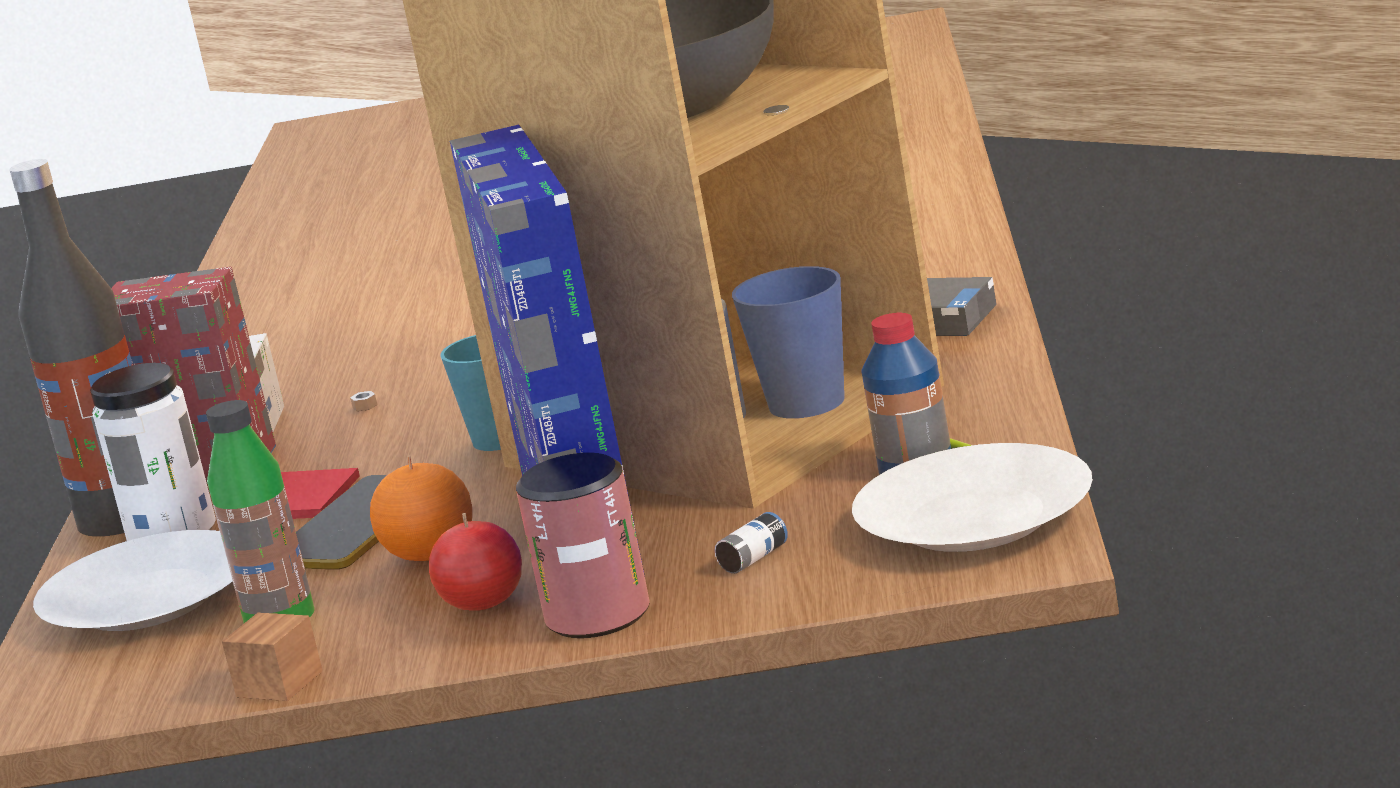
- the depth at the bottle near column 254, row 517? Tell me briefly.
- Somewhere near 2.10 meters.
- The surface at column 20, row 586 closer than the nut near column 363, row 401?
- No
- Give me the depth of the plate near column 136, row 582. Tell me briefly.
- Somewhere near 2.25 meters.
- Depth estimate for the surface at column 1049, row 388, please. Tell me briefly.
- 2.30 meters or so.
